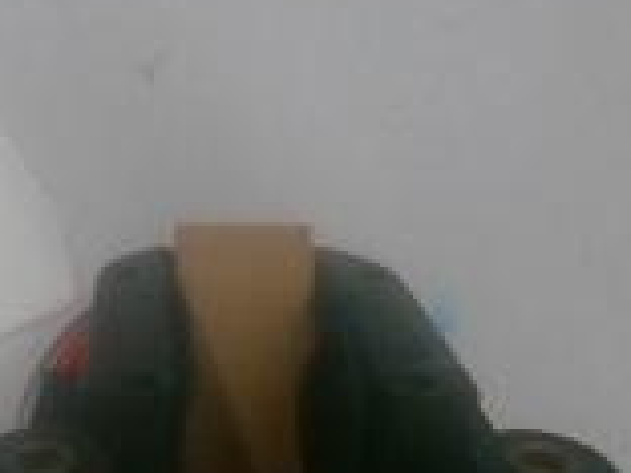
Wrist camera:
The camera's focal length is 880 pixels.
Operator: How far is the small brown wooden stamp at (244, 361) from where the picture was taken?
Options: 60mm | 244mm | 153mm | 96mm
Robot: 96mm
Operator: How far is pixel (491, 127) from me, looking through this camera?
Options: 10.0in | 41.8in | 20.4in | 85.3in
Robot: 10.0in
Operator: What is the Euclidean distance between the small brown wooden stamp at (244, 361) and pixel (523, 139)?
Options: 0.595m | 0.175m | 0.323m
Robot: 0.175m
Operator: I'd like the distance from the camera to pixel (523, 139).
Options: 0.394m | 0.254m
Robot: 0.254m
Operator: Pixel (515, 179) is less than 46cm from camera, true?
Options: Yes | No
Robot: Yes
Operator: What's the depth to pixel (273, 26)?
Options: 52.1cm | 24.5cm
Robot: 24.5cm
